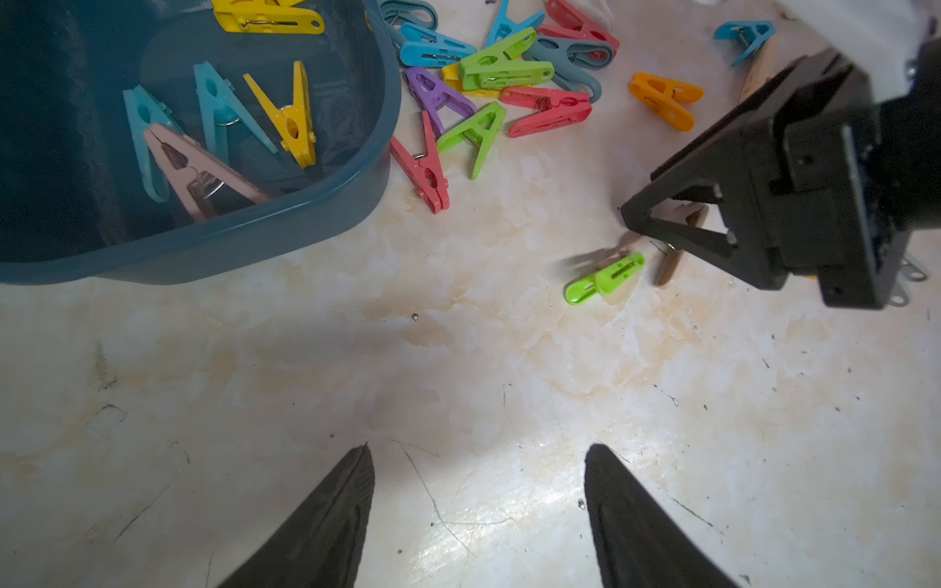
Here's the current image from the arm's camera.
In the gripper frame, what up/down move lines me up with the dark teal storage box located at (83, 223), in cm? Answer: 4.4 cm up
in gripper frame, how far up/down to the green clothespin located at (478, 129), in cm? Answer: 7.7 cm up
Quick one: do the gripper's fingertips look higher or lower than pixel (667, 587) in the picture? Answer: higher
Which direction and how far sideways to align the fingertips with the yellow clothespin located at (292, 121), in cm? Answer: 9.4 cm left
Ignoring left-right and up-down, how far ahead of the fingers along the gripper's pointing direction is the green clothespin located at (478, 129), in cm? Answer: 14.7 cm
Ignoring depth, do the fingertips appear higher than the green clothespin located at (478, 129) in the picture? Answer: no
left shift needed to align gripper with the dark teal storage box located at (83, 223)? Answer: yes
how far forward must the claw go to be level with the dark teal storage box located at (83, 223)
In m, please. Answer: 0.081 m
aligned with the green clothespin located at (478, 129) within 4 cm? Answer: no
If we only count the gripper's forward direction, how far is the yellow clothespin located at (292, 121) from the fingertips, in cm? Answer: 12.8 cm
